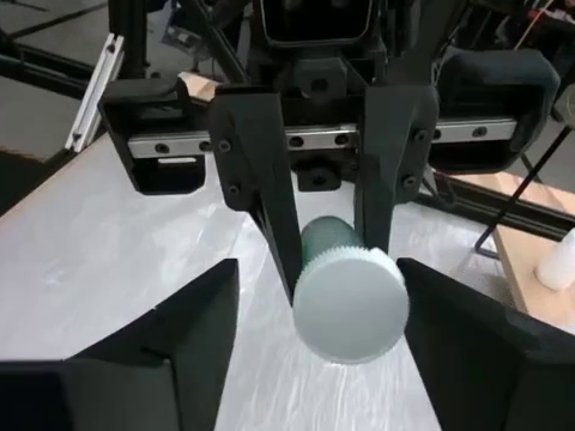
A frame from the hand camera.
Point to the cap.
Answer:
x=351, y=298
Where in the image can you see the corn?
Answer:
No corn in view, so I can't say.
